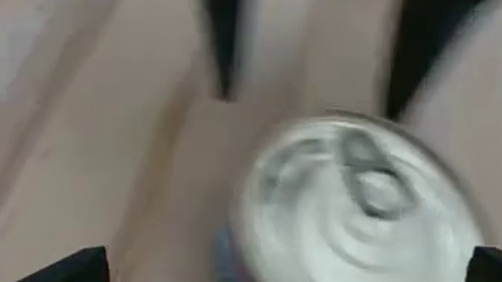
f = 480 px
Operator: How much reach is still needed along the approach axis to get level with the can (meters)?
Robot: 0.026
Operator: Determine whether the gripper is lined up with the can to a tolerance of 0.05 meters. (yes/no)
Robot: yes
